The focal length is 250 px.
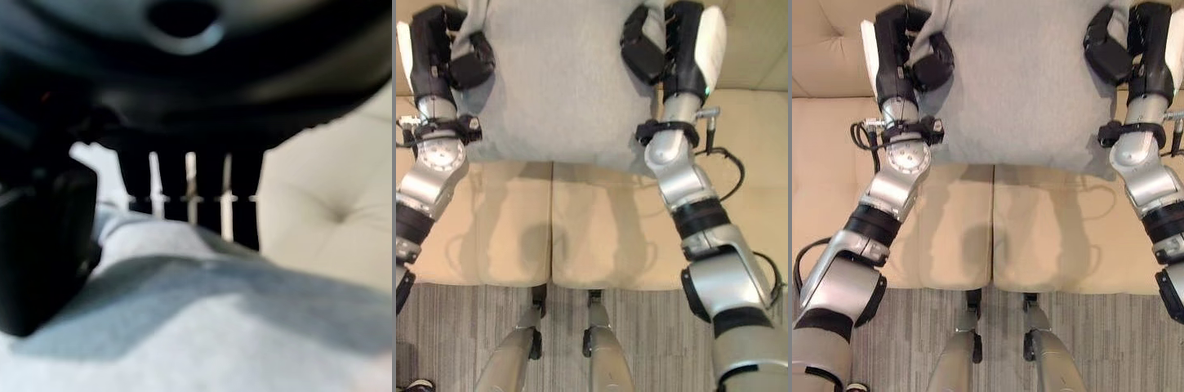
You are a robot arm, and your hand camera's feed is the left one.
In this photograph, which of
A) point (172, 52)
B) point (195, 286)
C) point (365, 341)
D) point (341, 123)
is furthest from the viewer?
point (341, 123)

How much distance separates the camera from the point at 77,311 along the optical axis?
83mm

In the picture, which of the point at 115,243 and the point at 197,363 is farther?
the point at 115,243

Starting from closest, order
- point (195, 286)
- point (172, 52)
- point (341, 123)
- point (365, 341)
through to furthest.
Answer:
1. point (172, 52)
2. point (365, 341)
3. point (195, 286)
4. point (341, 123)

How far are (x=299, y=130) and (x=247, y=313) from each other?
0.200 ft

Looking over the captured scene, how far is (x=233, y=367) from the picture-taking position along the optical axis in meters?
0.07

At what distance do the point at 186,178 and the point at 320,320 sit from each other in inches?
2.94

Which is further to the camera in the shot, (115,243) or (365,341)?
(115,243)

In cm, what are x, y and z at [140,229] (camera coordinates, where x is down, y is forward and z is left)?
(1.6, 11.3, 2.6)

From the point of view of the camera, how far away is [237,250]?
11.0 cm

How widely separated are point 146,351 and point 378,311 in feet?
0.26

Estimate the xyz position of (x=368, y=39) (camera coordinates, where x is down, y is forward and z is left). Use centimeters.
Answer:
(-3.0, 4.7, -3.3)

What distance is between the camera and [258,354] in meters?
0.07

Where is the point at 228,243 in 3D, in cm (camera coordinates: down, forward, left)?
(2.2, 11.1, -1.5)

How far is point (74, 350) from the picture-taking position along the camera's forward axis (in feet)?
0.26

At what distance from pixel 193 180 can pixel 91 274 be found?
60 millimetres

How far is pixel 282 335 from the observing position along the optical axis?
74 mm

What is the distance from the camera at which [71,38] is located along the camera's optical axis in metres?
0.04

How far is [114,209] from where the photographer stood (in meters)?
0.13

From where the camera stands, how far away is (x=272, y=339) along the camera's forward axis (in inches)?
2.93

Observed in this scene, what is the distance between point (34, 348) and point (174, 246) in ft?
0.18

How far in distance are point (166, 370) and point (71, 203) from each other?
5.9 centimetres

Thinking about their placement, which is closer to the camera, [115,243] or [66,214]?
[66,214]
